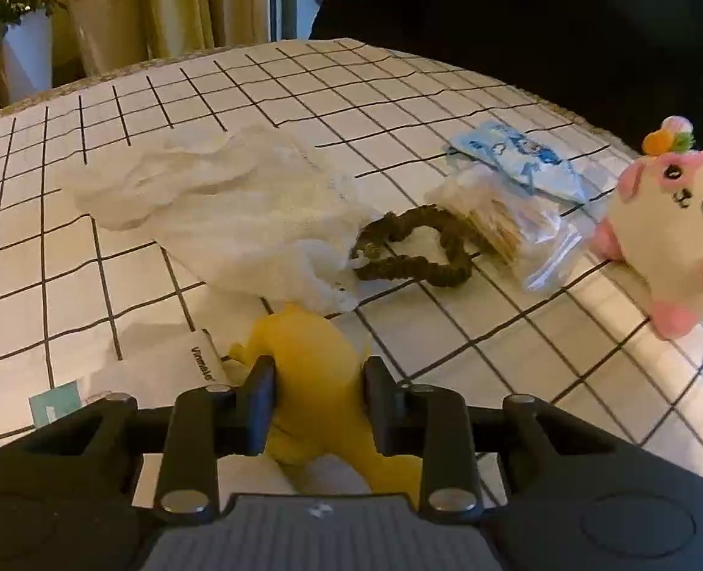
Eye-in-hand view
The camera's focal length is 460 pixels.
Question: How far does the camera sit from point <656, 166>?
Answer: Maybe 21.1 centimetres.

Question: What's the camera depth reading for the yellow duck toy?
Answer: 13.5 centimetres or so.

